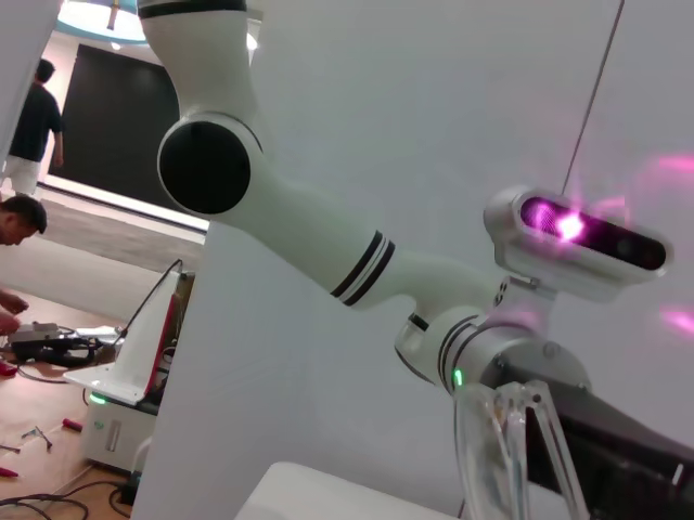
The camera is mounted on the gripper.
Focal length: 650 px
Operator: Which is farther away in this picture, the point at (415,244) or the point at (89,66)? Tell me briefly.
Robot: I'd go with the point at (89,66).
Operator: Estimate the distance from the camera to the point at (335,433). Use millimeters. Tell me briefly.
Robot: Its depth is about 746 millimetres.
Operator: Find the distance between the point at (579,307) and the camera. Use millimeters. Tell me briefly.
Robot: Its depth is about 698 millimetres.
